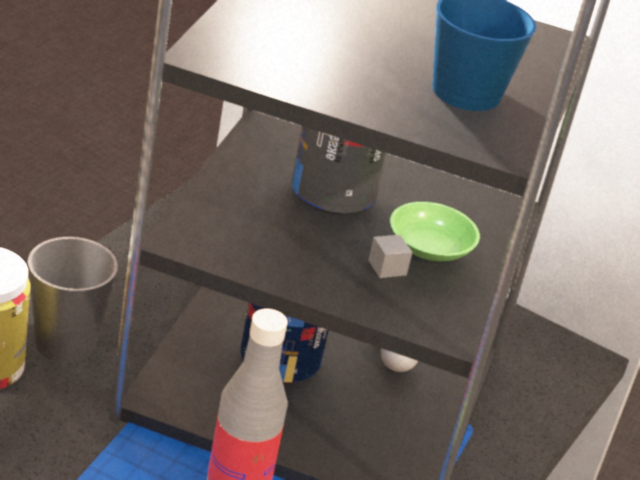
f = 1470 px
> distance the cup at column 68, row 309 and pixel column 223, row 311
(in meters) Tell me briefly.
Straight line: 0.20 m.
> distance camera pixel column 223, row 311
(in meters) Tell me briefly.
1.61 m, roughly.
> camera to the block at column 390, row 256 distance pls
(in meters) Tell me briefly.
1.36 m.
